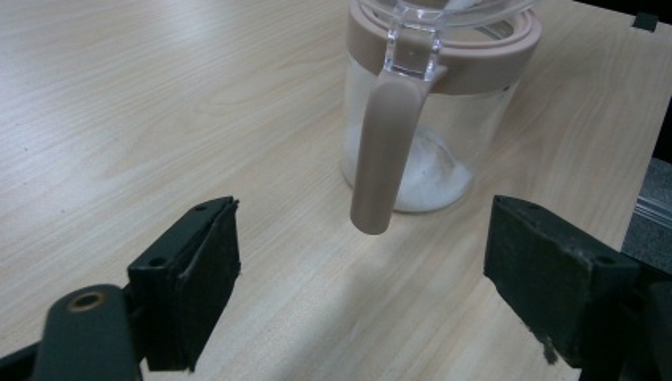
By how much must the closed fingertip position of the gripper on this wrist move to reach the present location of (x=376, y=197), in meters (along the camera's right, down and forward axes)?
(0.006, -0.005, 0.022)

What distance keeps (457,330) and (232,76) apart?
24.1 centimetres

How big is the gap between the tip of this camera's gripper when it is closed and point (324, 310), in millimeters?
62

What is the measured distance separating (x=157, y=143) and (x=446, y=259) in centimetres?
18.8

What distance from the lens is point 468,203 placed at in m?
0.197

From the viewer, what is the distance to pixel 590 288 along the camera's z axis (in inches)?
2.43

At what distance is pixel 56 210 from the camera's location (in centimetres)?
18.2

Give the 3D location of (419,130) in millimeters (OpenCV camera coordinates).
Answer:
(36, -26, 148)

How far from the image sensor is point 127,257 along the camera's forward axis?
16.5 centimetres

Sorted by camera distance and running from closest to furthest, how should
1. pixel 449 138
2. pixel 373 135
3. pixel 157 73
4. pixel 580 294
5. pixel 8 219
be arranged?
pixel 580 294, pixel 373 135, pixel 449 138, pixel 8 219, pixel 157 73

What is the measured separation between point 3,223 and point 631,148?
38.2cm

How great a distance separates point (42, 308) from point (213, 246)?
0.124 meters

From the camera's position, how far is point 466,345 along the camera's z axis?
5.67 inches

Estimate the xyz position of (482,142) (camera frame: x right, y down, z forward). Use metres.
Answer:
(0.070, -0.024, 0.165)

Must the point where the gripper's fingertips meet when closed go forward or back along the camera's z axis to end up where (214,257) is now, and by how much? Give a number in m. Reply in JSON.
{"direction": "back", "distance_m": 0.030}

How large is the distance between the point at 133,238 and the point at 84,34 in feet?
0.839

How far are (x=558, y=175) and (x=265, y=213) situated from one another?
182mm

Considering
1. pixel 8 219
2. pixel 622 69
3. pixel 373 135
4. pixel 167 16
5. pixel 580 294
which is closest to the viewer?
pixel 580 294

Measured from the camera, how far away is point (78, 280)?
0.157 m

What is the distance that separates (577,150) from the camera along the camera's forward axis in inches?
9.17

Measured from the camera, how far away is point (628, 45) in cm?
34.2

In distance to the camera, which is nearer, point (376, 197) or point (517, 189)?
point (376, 197)

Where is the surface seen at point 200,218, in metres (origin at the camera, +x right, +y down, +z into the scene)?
(-0.033, 0.007, 0.085)

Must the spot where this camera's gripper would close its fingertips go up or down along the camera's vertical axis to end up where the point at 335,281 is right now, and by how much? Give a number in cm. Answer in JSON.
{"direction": "down", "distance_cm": 3.5}

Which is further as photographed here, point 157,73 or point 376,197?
point 157,73

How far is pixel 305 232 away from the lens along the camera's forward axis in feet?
0.589

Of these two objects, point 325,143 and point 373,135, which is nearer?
point 373,135
